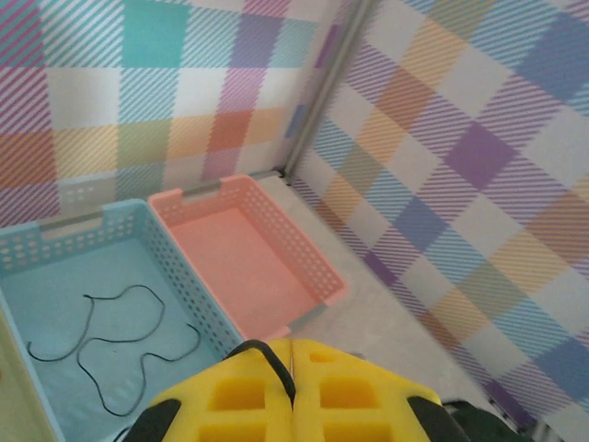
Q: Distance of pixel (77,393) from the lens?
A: Somewhere near 423 mm.
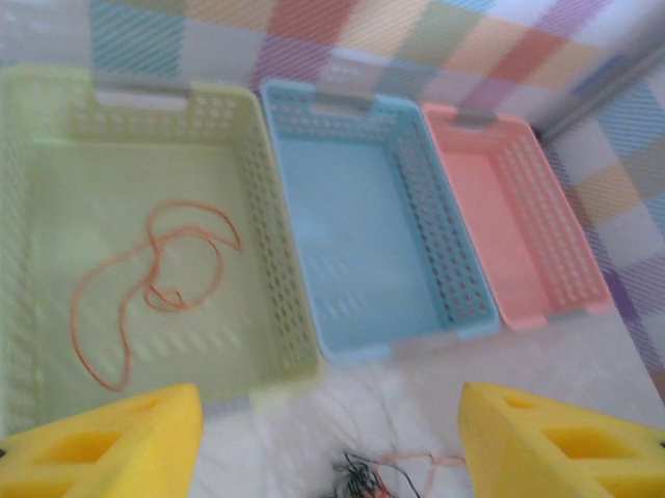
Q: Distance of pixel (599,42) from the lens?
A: Somewhere near 613 mm.
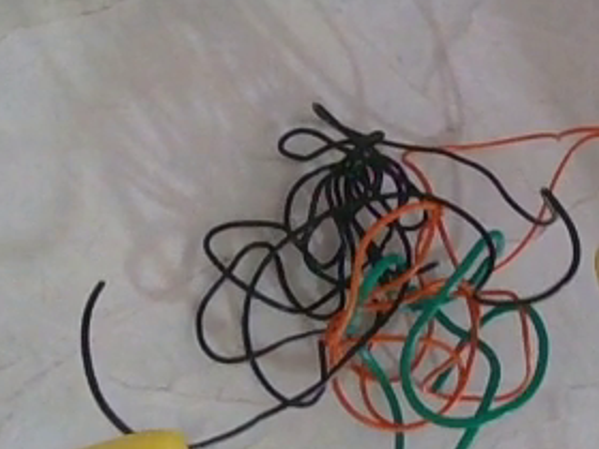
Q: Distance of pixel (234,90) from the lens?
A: Somewhere near 258 mm.
